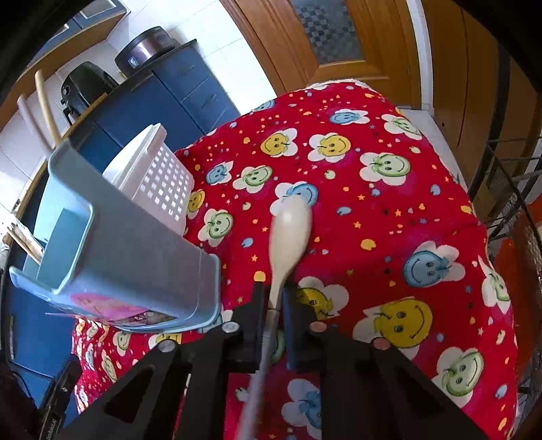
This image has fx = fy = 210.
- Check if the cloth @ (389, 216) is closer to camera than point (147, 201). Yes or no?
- yes
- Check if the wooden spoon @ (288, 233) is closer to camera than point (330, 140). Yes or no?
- yes
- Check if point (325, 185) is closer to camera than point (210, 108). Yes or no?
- yes
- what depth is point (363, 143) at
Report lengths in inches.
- The camera is 5.7 inches from point (363, 143).
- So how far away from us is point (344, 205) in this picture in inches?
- Depth: 5.2 inches.
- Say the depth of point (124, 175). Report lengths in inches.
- Approximately 5.0 inches.
